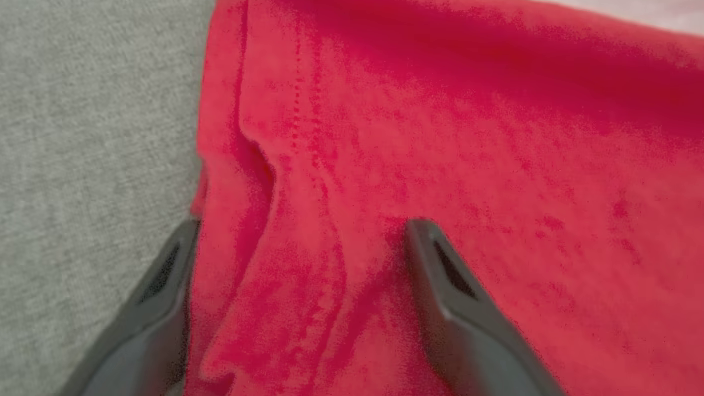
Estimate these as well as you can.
Estimate the camera's range to the point at (x=622, y=204). I need it in centimeters. Approx. 11.3 centimetres
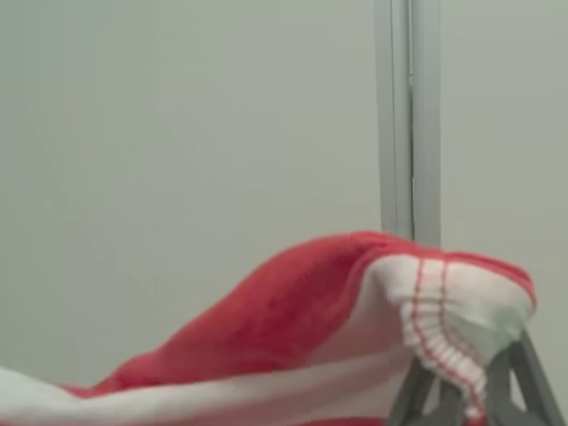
Estimate the camera's range to the point at (x=263, y=100). I need it in centimeters. Approx. 75.7 centimetres
